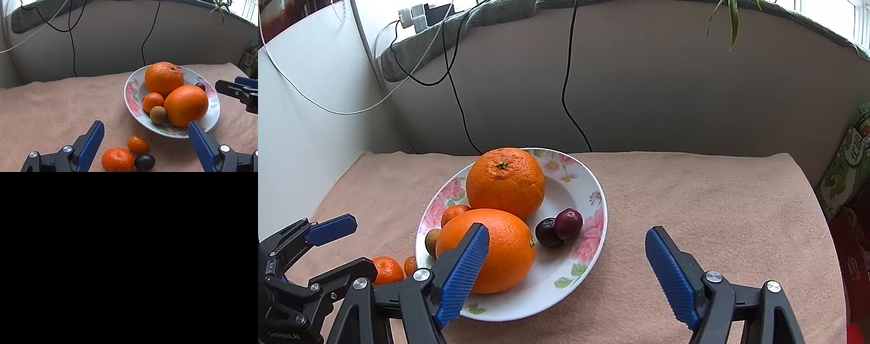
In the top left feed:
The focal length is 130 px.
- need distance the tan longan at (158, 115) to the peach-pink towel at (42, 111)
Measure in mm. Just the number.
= 217
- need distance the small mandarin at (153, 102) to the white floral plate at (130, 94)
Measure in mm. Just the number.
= 44
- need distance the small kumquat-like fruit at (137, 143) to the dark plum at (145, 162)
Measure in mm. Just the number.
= 29
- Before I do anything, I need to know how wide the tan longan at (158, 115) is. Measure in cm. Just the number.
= 2
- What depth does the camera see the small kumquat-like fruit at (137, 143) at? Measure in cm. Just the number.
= 16
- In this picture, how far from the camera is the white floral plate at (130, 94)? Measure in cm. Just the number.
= 22
